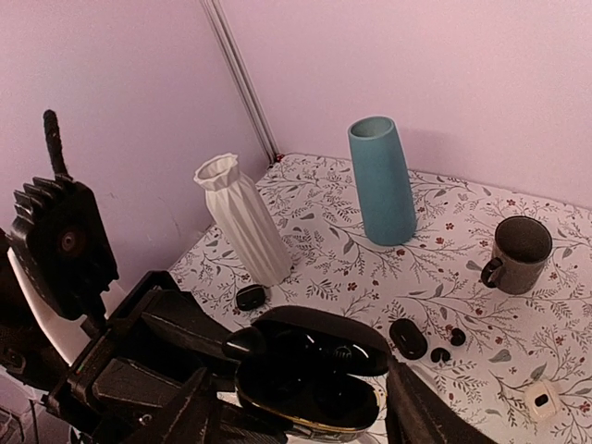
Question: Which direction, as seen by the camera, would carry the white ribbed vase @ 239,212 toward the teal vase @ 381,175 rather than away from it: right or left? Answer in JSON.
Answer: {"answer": "right"}

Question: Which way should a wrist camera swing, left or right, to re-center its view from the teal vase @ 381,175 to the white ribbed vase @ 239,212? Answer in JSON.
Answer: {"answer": "left"}

